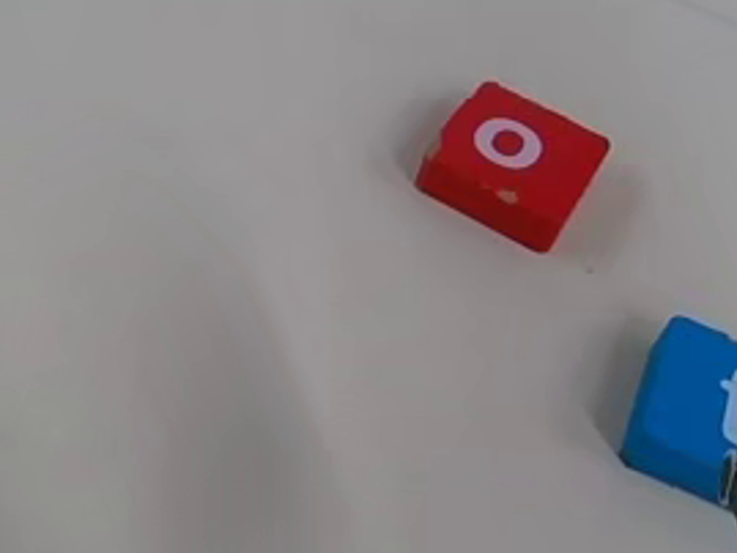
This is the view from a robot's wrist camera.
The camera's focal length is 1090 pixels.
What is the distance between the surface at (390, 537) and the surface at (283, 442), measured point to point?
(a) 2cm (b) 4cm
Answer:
(a) 2cm
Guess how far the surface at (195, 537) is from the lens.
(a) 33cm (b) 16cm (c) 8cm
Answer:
(b) 16cm
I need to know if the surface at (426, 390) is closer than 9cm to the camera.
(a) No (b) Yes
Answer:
(a) No
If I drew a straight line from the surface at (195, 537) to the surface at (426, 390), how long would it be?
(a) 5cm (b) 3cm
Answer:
(a) 5cm
